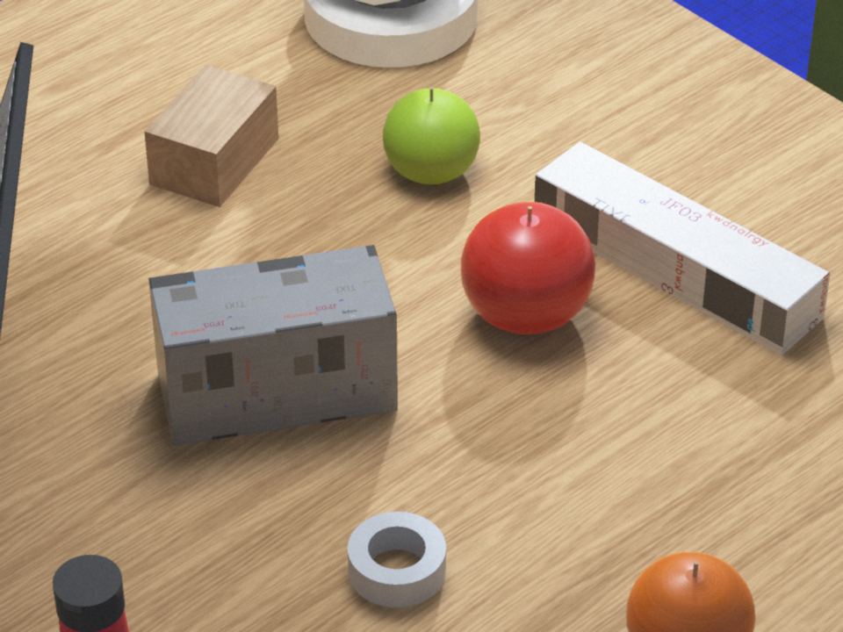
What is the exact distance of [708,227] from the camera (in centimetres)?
157.0

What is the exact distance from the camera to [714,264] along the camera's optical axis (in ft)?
5.067

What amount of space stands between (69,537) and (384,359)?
0.681 feet

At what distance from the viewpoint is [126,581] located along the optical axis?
4.612ft

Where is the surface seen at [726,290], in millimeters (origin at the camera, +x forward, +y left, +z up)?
(1543, -186, 15)

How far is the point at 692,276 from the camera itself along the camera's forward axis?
155.8 centimetres

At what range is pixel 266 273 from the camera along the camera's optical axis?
1.478m

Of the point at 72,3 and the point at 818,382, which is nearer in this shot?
the point at 818,382

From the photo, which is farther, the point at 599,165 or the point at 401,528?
the point at 599,165

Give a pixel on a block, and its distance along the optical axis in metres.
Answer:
[212, 135], 1.630 metres

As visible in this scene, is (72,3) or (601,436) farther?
(72,3)

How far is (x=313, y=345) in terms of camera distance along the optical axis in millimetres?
1454

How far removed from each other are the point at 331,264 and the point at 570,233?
0.147m

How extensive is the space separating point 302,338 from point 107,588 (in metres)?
0.376

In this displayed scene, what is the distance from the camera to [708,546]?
56.10 inches

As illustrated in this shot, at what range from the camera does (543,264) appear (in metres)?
1.504

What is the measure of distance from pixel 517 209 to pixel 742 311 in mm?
151

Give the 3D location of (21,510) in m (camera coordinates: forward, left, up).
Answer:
(1.446, 0.228, -0.111)
